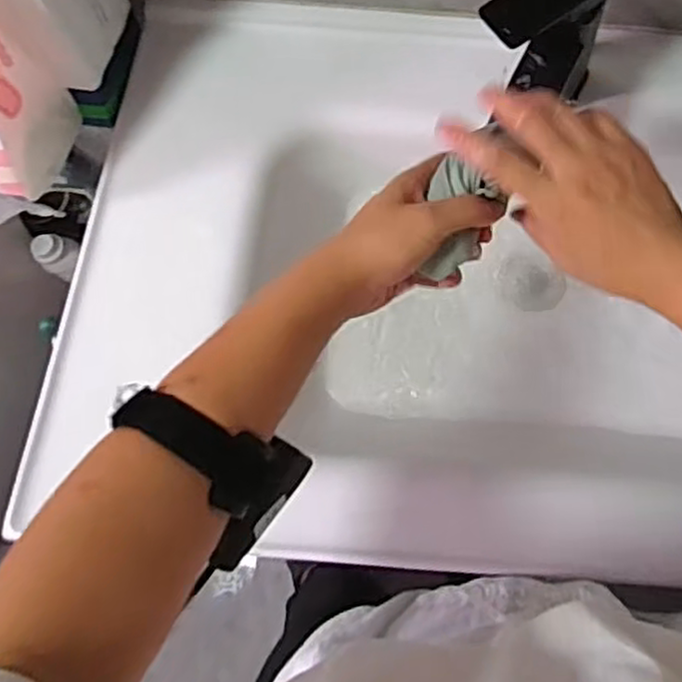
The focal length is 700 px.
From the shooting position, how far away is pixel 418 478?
0.583 m

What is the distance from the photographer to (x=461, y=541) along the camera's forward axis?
55.6 centimetres

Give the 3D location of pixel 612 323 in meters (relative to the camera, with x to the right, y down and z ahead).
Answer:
(0.272, -0.019, 0.671)

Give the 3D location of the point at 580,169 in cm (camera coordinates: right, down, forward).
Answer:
(13.9, -9.9, 37.6)

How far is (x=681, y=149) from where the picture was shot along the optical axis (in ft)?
2.016

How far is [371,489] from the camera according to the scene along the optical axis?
573 mm

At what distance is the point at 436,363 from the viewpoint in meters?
0.683

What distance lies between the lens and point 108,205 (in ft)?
2.073

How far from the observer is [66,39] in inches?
21.72

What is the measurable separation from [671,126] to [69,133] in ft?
1.822

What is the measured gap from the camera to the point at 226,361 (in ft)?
1.255

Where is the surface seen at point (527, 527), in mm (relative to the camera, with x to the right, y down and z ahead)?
(146, 134, 558)

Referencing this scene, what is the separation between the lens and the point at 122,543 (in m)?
0.344
